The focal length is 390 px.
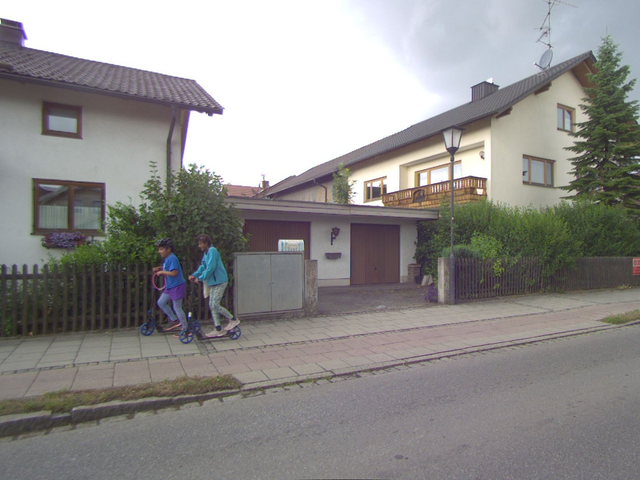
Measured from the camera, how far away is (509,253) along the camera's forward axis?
11797 mm

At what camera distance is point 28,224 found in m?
9.69

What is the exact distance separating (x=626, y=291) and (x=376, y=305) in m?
8.37

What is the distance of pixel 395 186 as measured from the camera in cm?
2254

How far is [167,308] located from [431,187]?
1471 cm

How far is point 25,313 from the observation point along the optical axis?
6.07 metres

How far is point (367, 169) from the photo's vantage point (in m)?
25.0

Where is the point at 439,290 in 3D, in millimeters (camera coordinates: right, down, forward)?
(2955, 1198, 9495)

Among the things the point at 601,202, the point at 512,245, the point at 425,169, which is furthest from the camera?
the point at 425,169

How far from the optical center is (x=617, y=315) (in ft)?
25.5

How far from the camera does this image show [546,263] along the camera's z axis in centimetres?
1122

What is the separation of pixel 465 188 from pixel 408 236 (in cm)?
330

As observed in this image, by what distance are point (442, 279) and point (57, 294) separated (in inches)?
302

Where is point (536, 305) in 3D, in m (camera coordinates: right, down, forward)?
(5.03, 1.47, 8.81)

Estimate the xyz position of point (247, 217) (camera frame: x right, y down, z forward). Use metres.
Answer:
(-2.37, -0.71, 13.29)

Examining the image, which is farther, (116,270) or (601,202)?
(601,202)

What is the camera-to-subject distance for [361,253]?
50.1 feet

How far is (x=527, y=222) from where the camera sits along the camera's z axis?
11522mm

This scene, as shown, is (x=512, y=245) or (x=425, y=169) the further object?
(x=425, y=169)

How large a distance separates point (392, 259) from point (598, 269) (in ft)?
23.4

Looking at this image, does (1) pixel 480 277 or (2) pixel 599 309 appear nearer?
(2) pixel 599 309

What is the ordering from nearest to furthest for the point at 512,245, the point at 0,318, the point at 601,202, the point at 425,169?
the point at 0,318 → the point at 512,245 → the point at 601,202 → the point at 425,169

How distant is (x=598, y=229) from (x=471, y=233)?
5059 millimetres
